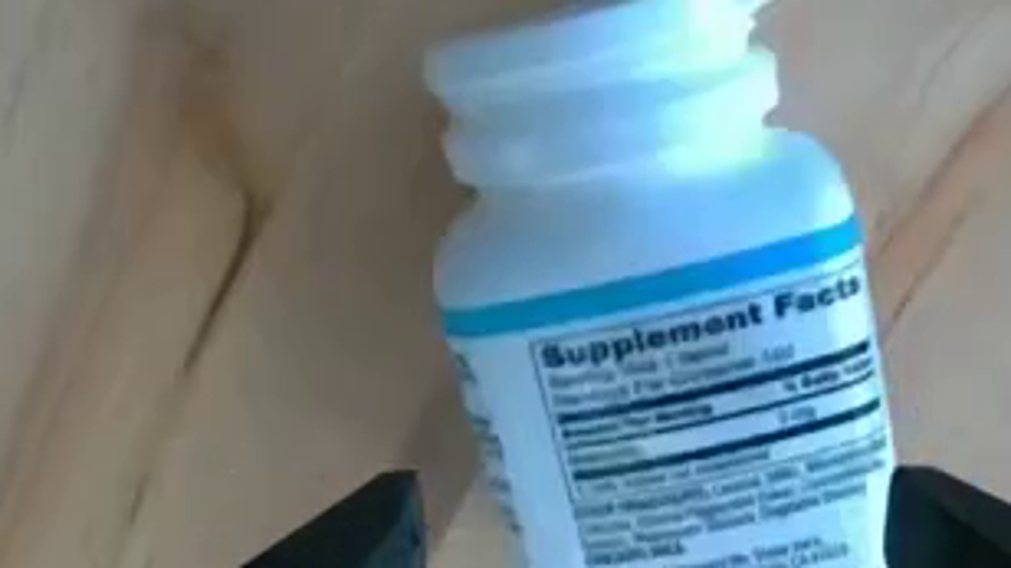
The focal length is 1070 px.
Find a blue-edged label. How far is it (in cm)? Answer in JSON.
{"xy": [648, 362], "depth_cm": 11.8}
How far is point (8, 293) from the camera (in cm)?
15.9
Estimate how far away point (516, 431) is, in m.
0.124
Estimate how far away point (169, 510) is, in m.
0.171
